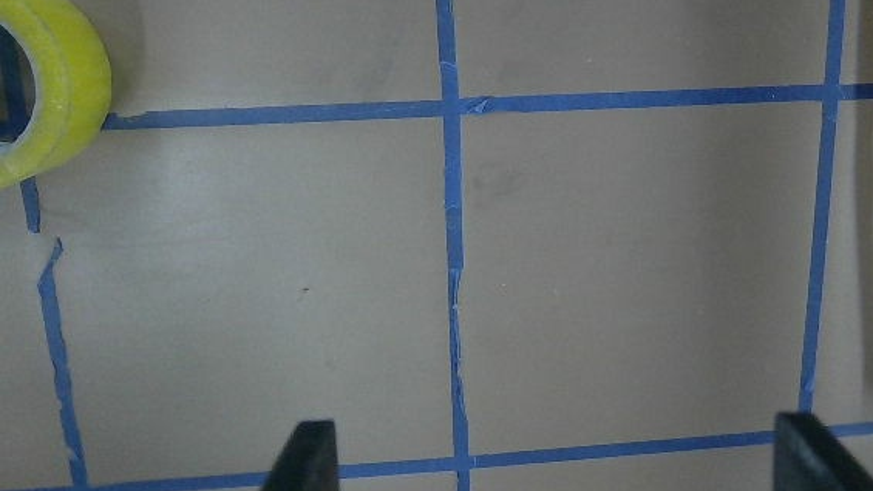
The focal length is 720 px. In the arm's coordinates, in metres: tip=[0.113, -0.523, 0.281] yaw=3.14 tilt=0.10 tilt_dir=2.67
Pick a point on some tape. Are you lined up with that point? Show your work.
Tape: pixel (59, 42)
Spot straight below the gripper: (475, 195)
Error right in the picture ≈ -0.208 m
Error up in the picture ≈ 0.097 m
Picture right, in the arm's axes = (cos(yaw), sin(yaw)) = (cos(3.14), sin(3.14)) = (-1.000, 0.002)
Picture up, in the arm's axes = (-sin(yaw), cos(yaw)) = (-0.002, -1.000)
Move = error right * picture right + error up * picture up = -0.208 * (-1.000, 0.002) + 0.097 * (-0.002, -1.000) = (0.208, -0.097) m
Target = tip + move = (0.113, -0.523) + (0.208, -0.097) = (0.321, -0.620) m
Length of the move = sqrt(0.208^2 + (-0.097)^2) = 0.230 m
Lined up (within 0.02 m)? 0.230 >= 0.02, so no
